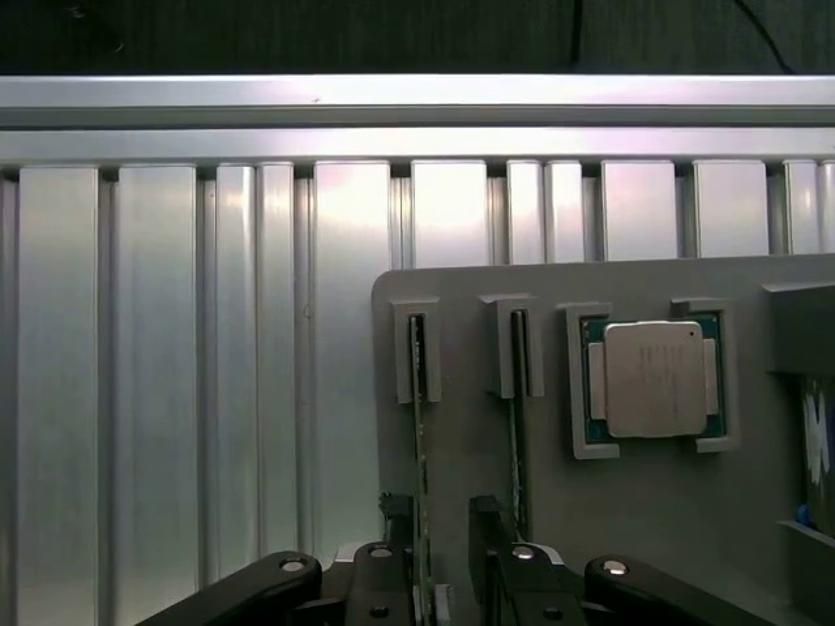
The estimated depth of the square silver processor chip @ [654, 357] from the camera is 19.0 cm.
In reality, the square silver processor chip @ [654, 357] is 3.8 cm wide.
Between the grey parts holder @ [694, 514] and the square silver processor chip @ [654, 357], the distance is 6.8 cm.
